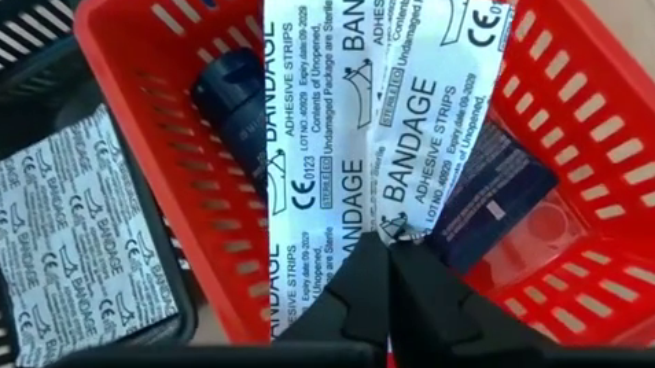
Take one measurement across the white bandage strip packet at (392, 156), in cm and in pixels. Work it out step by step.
True span ~ 4.5 cm
Endpoints: (268, 160), (467, 155)
Span in the image = sqrt((467 - 268)**2 + (160 - 155)**2) = 199 px
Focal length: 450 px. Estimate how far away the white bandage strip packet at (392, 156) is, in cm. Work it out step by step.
Depth = focal length * true span / span in the image = 450 * 4.5 / 199 = 10.2 cm
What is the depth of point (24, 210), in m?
0.18
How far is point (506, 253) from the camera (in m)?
0.15
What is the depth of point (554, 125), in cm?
13.5
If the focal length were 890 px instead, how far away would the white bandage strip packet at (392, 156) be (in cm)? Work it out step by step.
Depth = focal length * true span / span in the image = 890 * 4.5 / 199 = 20.1 cm
